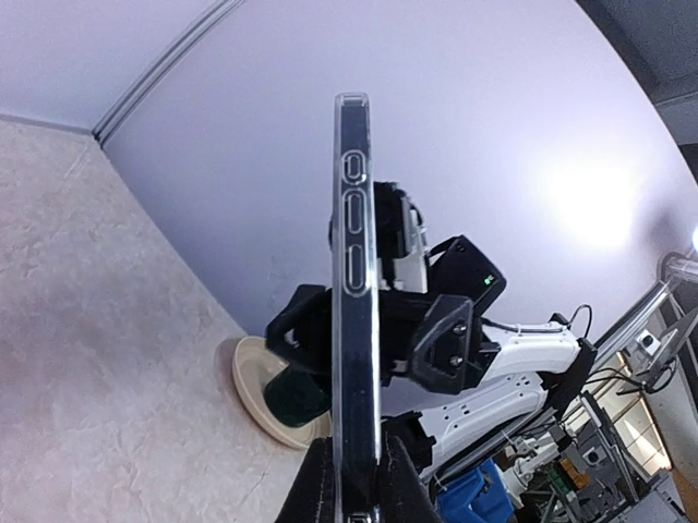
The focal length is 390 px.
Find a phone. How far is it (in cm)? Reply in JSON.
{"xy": [354, 255], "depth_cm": 8.9}
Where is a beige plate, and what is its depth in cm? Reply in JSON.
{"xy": [255, 365], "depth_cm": 56.6}
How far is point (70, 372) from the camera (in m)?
0.277
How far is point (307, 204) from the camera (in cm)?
67.5
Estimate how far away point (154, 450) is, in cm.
30.3
